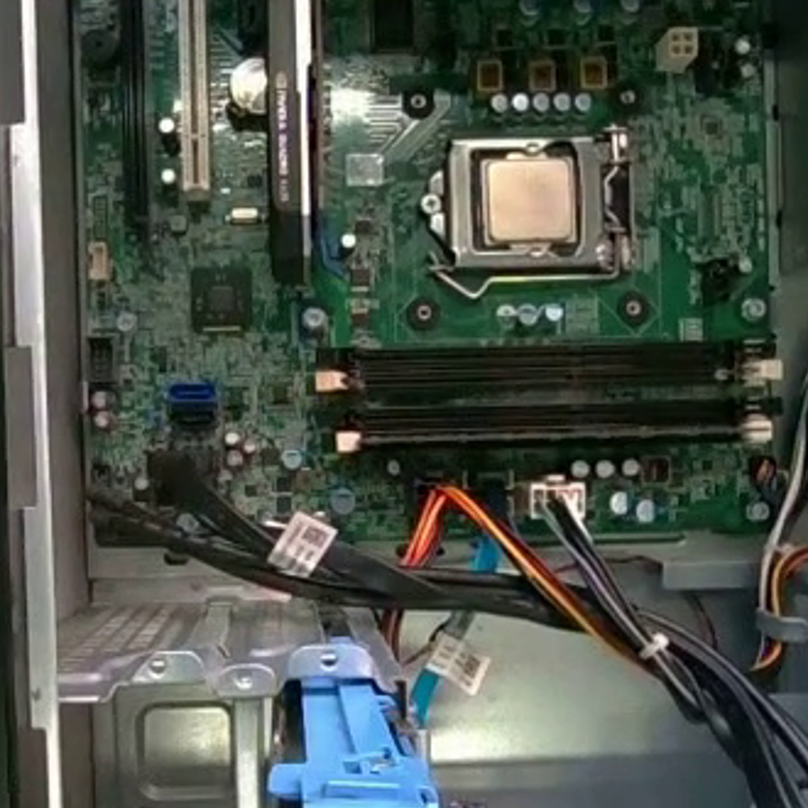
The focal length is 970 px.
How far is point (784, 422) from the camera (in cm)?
35.1
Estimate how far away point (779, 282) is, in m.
0.353
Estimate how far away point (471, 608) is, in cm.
29.3
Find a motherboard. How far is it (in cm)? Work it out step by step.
Pixel: (424, 148)
Endpoints: (85, 219), (768, 207)
Span in pixels = √((768 - 85)² + (219 - 207)²) = 683 px
Actual span ≈ 24.4 cm
Depth = focal length · actual span / span in pixels = 970 · 24.4 / 683 = 34.7 cm
